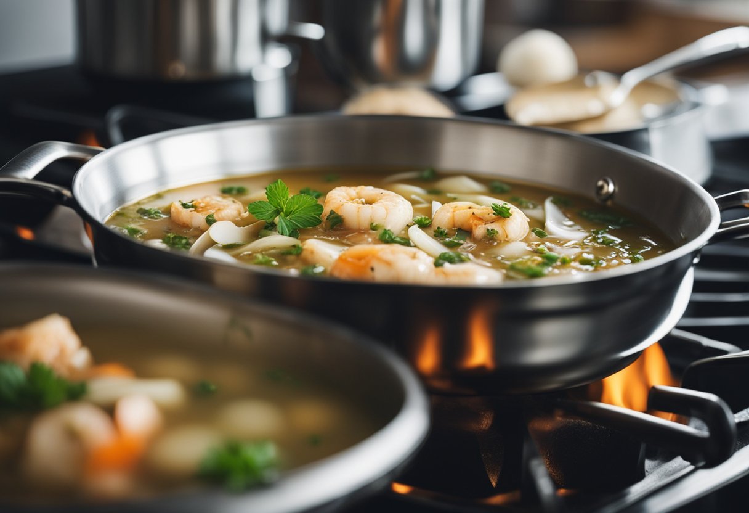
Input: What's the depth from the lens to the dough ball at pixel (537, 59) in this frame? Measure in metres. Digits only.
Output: 0.925
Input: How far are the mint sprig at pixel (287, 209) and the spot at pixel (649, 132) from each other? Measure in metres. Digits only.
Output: 0.239
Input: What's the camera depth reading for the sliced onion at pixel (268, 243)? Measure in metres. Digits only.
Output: 0.564
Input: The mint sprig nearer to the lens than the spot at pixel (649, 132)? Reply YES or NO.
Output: YES
